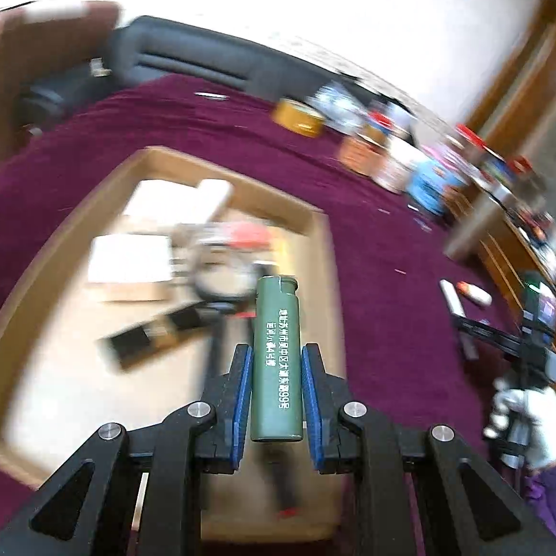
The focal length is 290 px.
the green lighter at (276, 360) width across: 19 mm
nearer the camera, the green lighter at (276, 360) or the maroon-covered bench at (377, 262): the green lighter
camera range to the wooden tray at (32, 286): 132 mm
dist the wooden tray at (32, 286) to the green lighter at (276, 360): 149 mm
